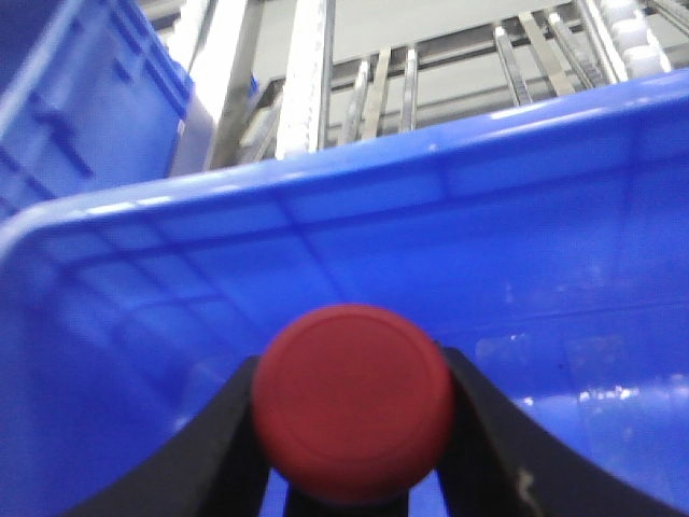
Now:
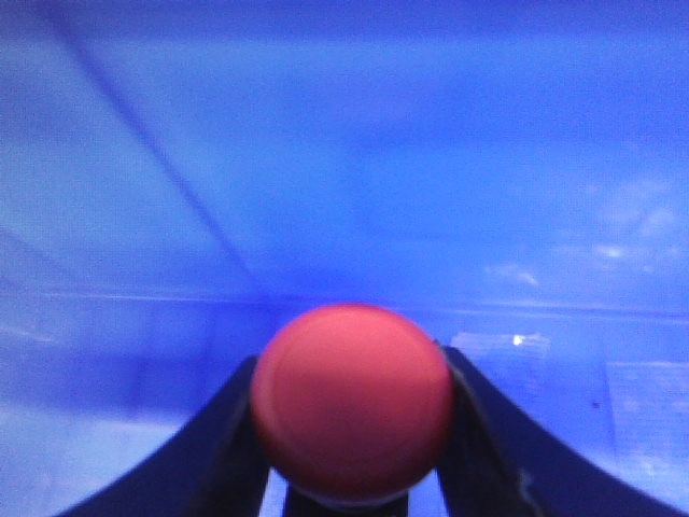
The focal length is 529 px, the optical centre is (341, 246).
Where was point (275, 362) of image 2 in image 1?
moved
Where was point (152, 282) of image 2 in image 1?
hidden
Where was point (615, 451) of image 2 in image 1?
[573, 390]
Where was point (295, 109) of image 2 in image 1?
[369, 242]
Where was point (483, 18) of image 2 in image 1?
[426, 206]
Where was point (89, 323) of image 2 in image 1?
hidden
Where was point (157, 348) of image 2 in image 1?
hidden
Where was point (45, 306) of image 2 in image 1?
hidden
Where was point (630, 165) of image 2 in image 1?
[509, 240]
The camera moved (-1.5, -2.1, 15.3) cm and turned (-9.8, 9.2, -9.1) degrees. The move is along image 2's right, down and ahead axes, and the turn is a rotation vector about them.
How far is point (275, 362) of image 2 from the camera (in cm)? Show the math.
In image 1: it moved, so can't triangulate
Depth by eye: about 9.8 cm
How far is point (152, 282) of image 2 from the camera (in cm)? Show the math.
In image 1: hidden, so can't triangulate
Depth by eye: about 18.5 cm
